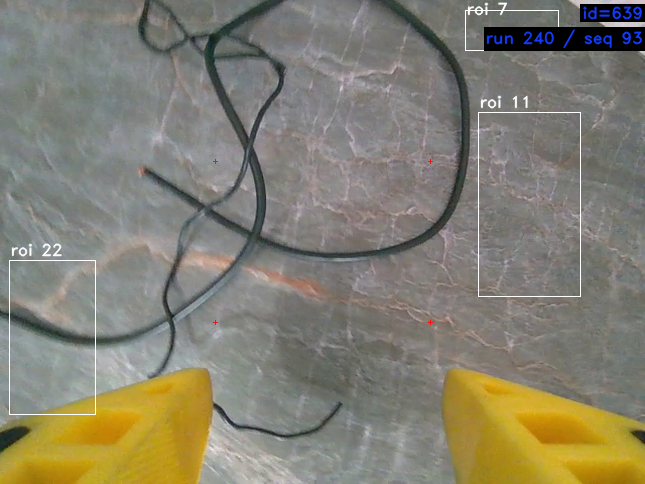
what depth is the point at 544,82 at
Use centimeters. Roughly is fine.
Its depth is about 16 centimetres.

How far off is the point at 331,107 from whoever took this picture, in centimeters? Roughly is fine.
16 centimetres or so.

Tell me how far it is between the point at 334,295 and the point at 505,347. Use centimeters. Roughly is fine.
Around 7 centimetres.

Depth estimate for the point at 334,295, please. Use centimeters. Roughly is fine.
The depth is 15 centimetres.

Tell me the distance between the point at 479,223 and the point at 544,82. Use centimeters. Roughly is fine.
Best guess: 7 centimetres.

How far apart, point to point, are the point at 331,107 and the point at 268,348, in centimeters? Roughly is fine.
approx 10 centimetres

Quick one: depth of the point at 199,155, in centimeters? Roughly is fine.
Depth: 15 centimetres.

